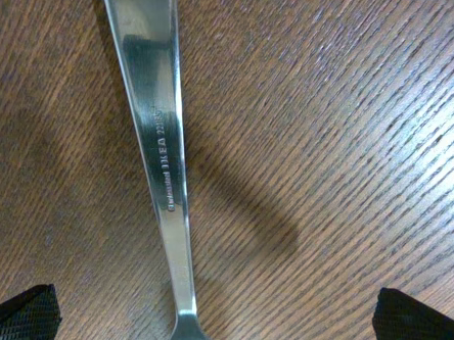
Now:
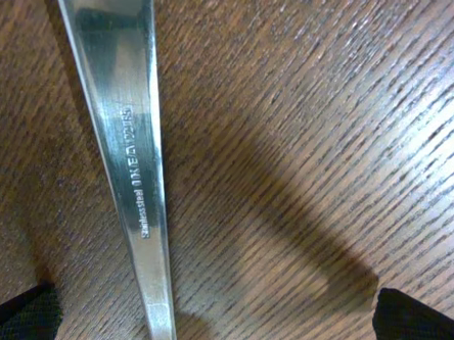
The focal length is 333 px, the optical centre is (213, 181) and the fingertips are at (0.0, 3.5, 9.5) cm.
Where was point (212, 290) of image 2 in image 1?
[223, 258]
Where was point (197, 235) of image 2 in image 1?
[210, 211]
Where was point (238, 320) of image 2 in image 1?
[245, 284]
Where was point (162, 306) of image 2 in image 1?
[183, 272]
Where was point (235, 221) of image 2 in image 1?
[240, 198]
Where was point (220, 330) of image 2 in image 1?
[230, 293]
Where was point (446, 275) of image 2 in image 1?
[414, 243]
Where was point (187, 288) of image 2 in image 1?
[203, 256]
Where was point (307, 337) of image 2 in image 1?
[304, 300]
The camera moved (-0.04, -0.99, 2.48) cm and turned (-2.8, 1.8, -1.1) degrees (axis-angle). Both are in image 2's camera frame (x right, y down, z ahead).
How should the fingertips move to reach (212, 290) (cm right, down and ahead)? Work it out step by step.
In image 1: (223, 258)
Lens distortion: small
With the camera's turn undone = (223, 258) rotated by (2.8, -1.8, 1.1) degrees = (211, 241)
Parallax in y = 241 - 290 = -49 px
Pixels from centre = 241 - 181 = 60 px
Depth = (focal length * move down - pixels from centre * move ahead) / parallax = (333 * (-0.99) - 60 * 2.48) / (-49) = (-329.67 - 148.8) / (-49) = -478.47 / (-49) = 9.8 cm
Right of the camera = (x - centre x) * depth / focal length = (212 - 213) * 9.8 / 333 = 0.0 cm
Down from the camera = (y - centre y) * depth / focal length = (290 - 181) * 9.8 / 333 = 3.2 cm
Offset = (right, down, depth) - fingertips = (0.0, 3.2, 9.8) - (0.0, 3.5, 9.5) = (0.0, -0.3, 0.3) cm
Would closing now pinch that exact spot? yes
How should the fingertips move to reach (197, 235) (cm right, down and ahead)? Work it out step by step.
In image 1: (210, 211)
Lens distortion: small
With the camera's turn undone = (210, 211) rotated by (2.8, -1.8, 1.1) degrees = (199, 195)
Parallax in y = 195 - 235 = -40 px
Pixels from centre = 195 - 181 = 14 px
Depth = (focal length * move down - pixels from centre * move ahead) / parallax = (333 * (-0.99) - 14 * 2.48) / (-40) = (-329.67 - 34.72) / (-40) = -364.39 / (-40) = 9.1 cm
Right of the camera = (x - centre x) * depth / focal length = (197 - 213) * 9.1 / 333 = -0.4 cm
Down from the camera = (y - centre y) * depth / focal length = (235 - 181) * 9.1 / 333 = 1.5 cm
Offset = (right, down, depth) - fingertips = (-0.4, 1.5, 9.1) - (0.0, 3.5, 9.5) = (-0.4, -2.0, -0.4) cm
Would closing now pinch that exact spot? no
